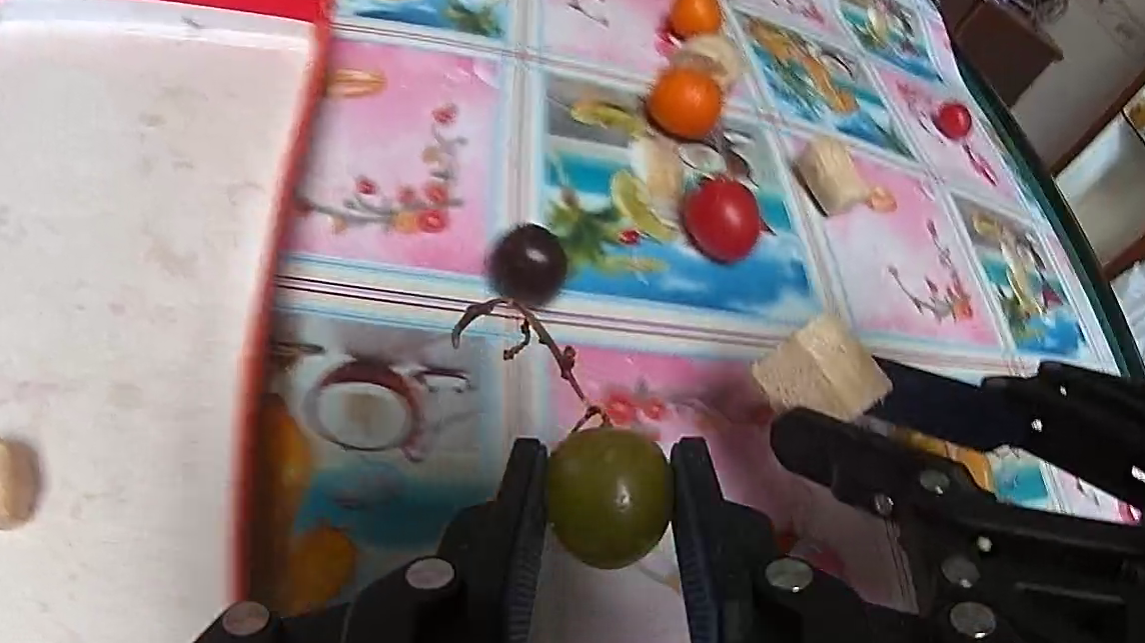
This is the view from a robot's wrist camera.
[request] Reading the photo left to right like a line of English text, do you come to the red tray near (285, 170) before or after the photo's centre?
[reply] before
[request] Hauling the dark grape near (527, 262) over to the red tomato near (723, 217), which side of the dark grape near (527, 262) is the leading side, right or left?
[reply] right
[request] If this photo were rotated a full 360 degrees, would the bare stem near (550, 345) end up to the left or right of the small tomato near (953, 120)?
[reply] left
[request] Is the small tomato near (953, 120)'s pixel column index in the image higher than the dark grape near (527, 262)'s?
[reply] yes
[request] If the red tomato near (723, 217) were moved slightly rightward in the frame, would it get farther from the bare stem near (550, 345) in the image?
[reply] yes
